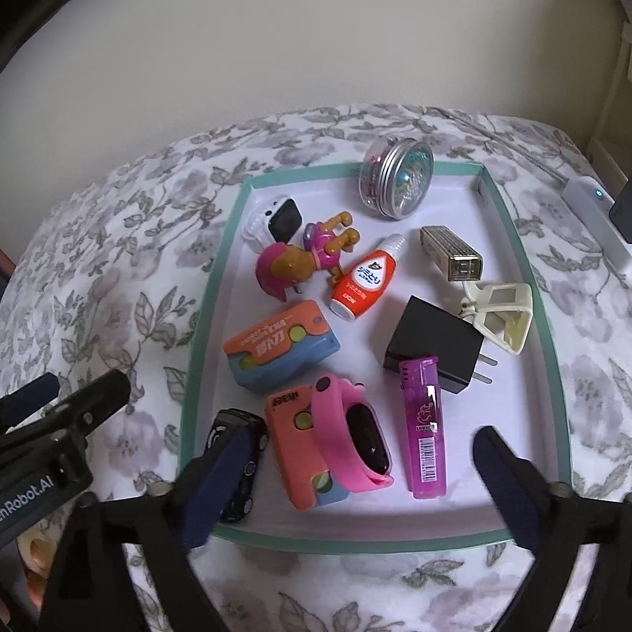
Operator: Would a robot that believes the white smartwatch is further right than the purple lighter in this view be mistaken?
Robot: yes
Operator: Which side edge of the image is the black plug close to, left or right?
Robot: right
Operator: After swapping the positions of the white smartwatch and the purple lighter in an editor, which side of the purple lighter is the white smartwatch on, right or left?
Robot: right
